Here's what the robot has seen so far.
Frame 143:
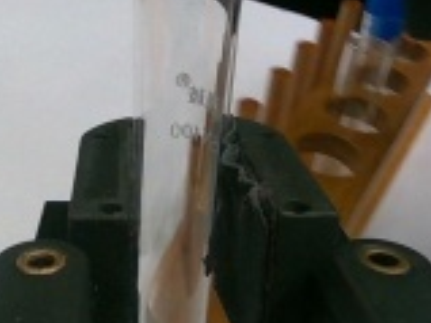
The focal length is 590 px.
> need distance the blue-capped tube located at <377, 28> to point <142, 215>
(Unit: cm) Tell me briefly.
roughly 17.2 centimetres
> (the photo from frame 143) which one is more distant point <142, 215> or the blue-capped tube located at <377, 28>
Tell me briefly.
The blue-capped tube located at <377, 28>, I'd say.
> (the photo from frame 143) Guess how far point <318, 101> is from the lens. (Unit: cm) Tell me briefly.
22.5 centimetres.
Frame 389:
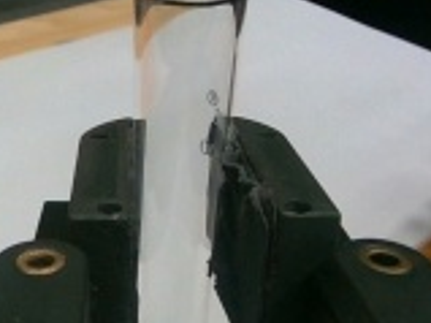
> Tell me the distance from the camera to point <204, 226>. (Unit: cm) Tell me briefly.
Close to 8.6 centimetres.
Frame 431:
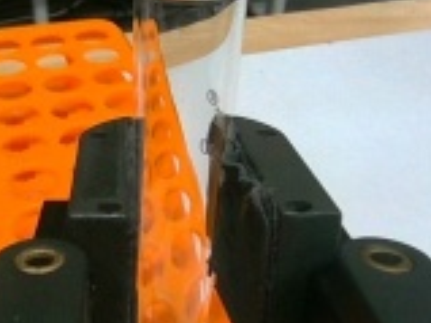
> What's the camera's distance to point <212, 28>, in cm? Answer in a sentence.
It's about 6.9 centimetres away.
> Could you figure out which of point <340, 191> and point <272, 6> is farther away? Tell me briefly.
point <272, 6>
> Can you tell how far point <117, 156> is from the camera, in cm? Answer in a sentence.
Its depth is about 8.3 centimetres.
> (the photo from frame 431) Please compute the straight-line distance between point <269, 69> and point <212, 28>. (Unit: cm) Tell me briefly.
roughly 31.8 centimetres
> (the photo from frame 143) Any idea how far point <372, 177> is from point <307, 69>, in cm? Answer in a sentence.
I get 9.5 centimetres.
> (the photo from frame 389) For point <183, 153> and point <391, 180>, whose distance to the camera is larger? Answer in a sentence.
Point <391, 180> is farther.
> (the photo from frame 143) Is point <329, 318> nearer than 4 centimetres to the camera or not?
no
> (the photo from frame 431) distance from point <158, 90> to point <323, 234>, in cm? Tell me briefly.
approx 2.6 centimetres
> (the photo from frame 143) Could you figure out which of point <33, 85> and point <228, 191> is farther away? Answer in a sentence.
It would be point <33, 85>.
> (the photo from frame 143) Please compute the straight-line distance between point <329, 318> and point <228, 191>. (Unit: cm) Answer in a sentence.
That's roughly 2.4 centimetres.
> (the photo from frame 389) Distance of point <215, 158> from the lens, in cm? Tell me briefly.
7.9 centimetres from the camera.
